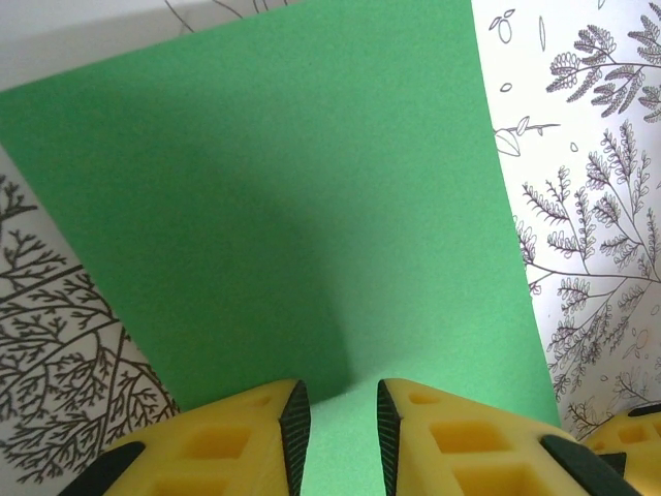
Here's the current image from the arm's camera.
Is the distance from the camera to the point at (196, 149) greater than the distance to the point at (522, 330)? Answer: No
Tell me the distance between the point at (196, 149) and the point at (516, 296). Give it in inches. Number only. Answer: 4.0
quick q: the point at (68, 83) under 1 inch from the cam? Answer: No
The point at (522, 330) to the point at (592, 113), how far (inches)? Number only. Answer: 2.8
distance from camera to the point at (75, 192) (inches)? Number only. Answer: 2.6
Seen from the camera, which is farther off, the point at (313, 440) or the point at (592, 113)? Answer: point at (592, 113)
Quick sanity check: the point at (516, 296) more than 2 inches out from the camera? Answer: Yes
